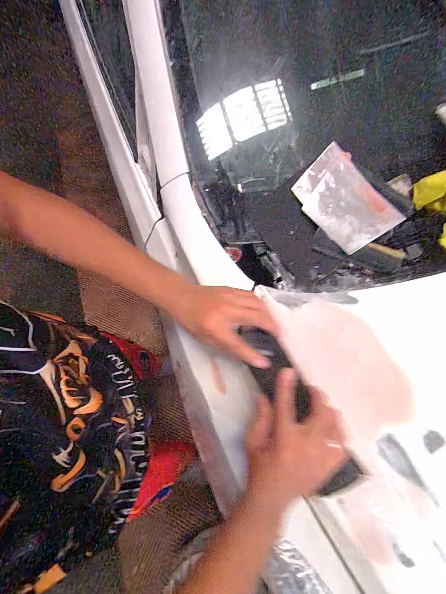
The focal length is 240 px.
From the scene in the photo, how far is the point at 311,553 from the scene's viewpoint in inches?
14.41

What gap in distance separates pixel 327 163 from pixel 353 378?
0.349m

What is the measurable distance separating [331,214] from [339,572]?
539 mm

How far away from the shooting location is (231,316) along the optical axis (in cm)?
31.7

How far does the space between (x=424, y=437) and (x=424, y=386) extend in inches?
2.70

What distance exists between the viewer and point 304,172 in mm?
416

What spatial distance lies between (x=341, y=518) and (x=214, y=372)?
266 mm

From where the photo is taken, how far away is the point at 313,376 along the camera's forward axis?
361 millimetres

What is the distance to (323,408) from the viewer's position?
30.5 centimetres

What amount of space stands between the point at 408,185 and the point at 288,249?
9.28 inches

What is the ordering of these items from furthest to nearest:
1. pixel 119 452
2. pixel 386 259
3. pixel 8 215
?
pixel 386 259 > pixel 119 452 > pixel 8 215

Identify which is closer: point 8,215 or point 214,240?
point 8,215

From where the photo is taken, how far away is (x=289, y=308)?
37.9 centimetres

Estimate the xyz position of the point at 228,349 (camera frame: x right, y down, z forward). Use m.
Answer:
(0.008, 0.072, 0.335)

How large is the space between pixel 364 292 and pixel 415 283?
8.2 cm

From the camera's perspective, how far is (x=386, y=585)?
319mm

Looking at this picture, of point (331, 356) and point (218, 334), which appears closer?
point (218, 334)

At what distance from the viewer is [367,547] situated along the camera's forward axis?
32.0 centimetres

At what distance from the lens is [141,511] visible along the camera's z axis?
0.402 metres

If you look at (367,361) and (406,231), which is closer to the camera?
(367,361)

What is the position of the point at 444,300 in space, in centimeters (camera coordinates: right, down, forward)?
(35.3, 0.6, 38.9)

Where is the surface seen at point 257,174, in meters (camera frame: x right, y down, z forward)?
(0.060, -0.211, 0.421)

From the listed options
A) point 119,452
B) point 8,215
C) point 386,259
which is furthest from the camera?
point 386,259
